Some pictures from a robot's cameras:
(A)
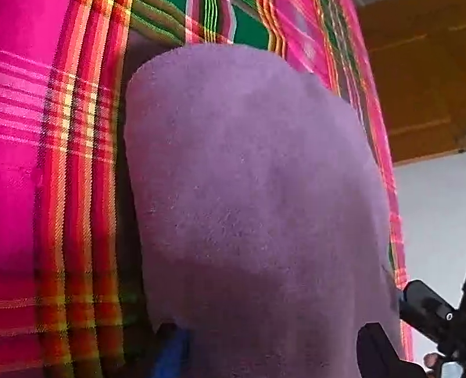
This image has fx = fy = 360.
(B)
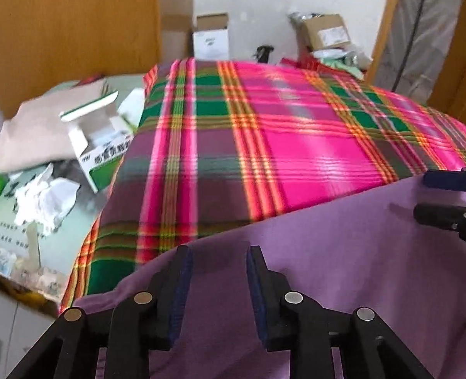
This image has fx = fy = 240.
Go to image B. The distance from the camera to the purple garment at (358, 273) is 0.13 meters.
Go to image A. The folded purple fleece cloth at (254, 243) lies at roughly 0.12 meters from the camera.
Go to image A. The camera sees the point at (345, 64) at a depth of 0.41 meters.
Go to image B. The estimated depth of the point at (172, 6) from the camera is 0.58 meters.
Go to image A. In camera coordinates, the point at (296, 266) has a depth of 0.13 meters.
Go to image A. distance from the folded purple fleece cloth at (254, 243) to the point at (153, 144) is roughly 0.05 meters
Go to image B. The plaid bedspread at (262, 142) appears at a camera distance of 0.22 meters.
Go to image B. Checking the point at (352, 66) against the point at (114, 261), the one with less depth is the point at (114, 261).
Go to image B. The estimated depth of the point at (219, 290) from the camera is 0.12 meters.
